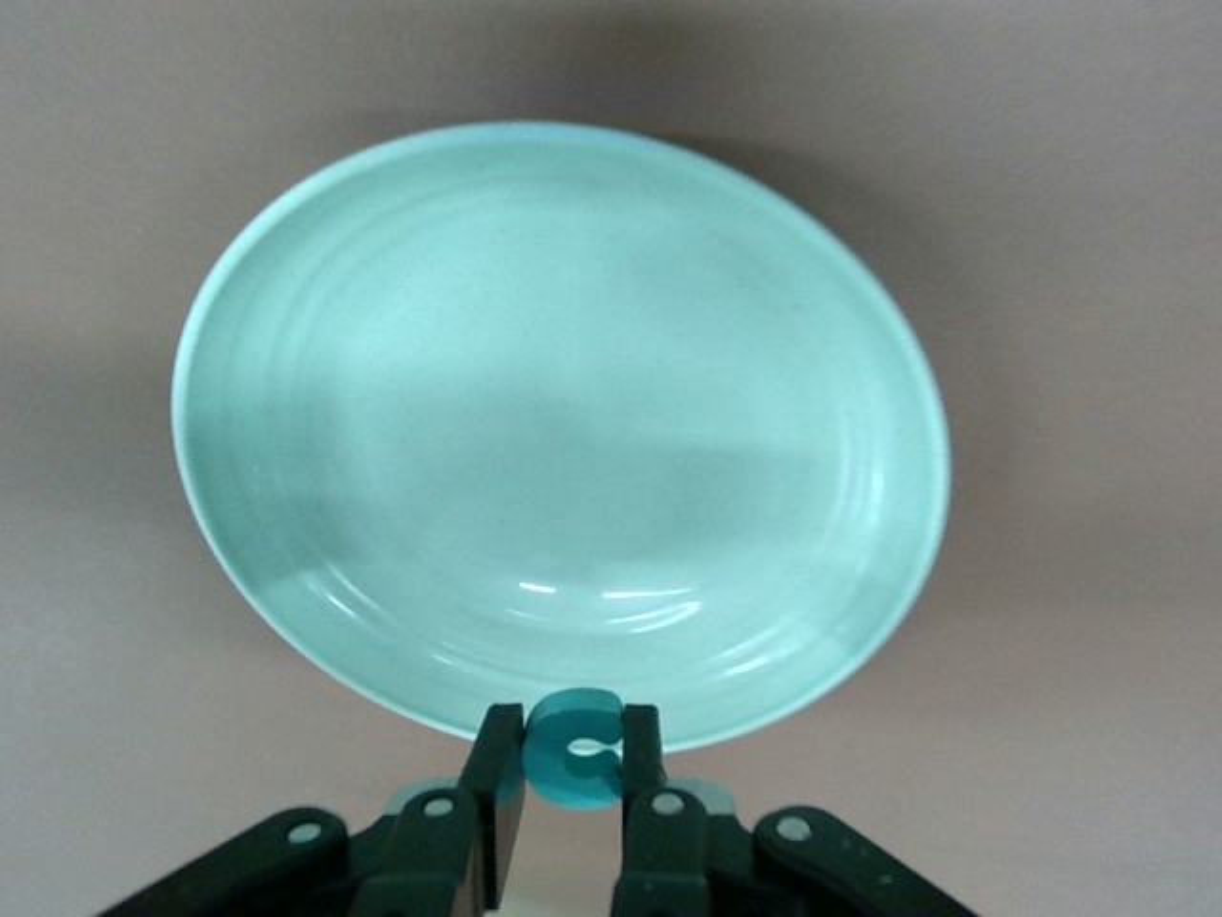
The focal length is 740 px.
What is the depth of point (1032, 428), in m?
0.20
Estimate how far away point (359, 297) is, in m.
0.19
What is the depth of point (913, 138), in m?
0.16
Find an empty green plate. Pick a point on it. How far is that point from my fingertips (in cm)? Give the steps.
Where the fingertips would meet: at (570, 746), depth ≈ 16.4 cm
Empty green plate: at (552, 421), depth ≈ 20.6 cm
Ahead = object depth − fingertip depth = 20.6 − 16.4 = 4.2 cm
Right of the fingertips ≈ -0.7 cm
Down from the fingertips ≈ -7.5 cm
Total distance = √(ahead² + right² + down²) = √(4.2² + (-0.7)² + (-7.5)²) = 8.6 cm
